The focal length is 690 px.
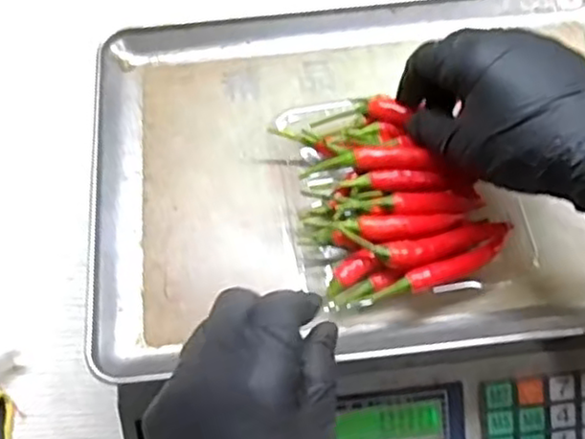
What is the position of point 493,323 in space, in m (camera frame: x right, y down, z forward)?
(0.110, 0.057, 0.369)

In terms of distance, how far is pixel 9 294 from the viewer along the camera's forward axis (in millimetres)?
522

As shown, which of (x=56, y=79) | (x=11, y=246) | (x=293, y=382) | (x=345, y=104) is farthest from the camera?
(x=56, y=79)

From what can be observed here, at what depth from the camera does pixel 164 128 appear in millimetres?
432

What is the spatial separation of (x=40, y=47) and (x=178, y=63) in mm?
231

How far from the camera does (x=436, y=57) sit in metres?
0.331

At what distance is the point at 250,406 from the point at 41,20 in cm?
49.4

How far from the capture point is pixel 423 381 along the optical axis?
380 mm

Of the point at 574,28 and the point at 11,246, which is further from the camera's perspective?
the point at 11,246

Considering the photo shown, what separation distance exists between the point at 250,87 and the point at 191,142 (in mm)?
54

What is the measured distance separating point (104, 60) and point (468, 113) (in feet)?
0.793

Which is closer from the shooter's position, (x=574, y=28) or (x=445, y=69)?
(x=445, y=69)

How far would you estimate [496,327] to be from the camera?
0.370 m

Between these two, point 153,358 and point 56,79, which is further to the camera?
point 56,79

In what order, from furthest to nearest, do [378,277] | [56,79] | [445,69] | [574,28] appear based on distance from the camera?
[56,79]
[574,28]
[378,277]
[445,69]

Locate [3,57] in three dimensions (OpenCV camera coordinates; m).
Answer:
(-0.252, -0.141, 0.621)

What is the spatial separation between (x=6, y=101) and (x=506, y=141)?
1.506ft

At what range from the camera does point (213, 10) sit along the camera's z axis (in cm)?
63.6

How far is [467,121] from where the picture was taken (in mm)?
321

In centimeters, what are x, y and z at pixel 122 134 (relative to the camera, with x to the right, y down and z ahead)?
(-10.3, -5.1, 42.6)

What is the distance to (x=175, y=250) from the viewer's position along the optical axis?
39.4cm

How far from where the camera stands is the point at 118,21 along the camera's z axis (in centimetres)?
63.2

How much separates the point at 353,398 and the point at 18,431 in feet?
0.786
